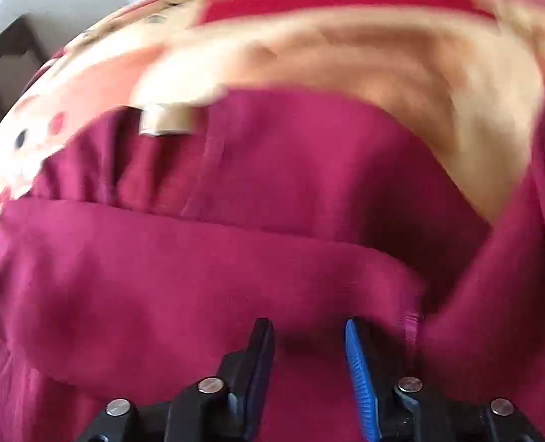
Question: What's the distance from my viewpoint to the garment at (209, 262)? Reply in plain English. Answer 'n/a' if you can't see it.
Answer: Looking through the camera, the garment at (209, 262) is about 0.141 m away.

